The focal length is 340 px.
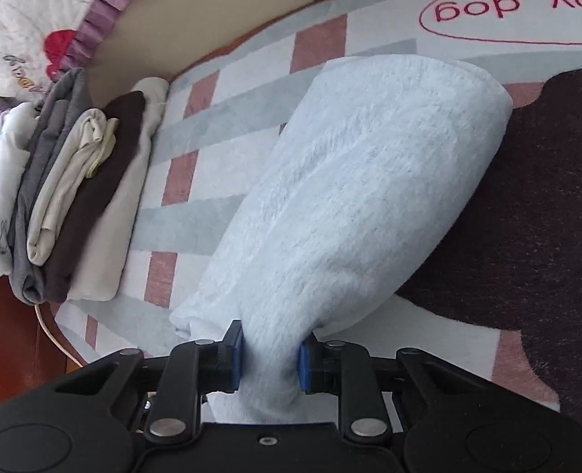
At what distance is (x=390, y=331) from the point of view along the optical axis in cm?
20.7

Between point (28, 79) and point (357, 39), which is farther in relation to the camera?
point (28, 79)

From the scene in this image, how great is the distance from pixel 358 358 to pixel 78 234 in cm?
43.5

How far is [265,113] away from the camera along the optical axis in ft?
1.106

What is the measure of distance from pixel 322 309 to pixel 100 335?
52.9cm

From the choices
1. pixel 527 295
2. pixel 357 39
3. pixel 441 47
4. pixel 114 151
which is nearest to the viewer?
pixel 527 295

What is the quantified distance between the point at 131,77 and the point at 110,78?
0.147 ft

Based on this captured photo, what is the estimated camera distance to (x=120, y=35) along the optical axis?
1.328ft

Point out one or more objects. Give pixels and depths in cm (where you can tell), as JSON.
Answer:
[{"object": "checked blanket", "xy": [200, 126], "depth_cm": 41.9}, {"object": "pale grey garment", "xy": [356, 190]}]

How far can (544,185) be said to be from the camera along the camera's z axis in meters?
0.161

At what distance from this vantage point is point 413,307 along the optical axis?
0.202 meters

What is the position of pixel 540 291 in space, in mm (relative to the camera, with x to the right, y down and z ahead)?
(141, 28, 153)

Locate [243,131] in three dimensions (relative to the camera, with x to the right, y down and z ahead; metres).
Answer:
(-0.050, -0.113, 0.354)

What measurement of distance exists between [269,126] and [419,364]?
0.951 feet

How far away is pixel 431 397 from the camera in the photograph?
6.5cm

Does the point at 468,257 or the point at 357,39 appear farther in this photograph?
the point at 357,39

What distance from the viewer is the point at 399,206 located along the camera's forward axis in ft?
0.410

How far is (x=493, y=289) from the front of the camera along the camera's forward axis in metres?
0.172
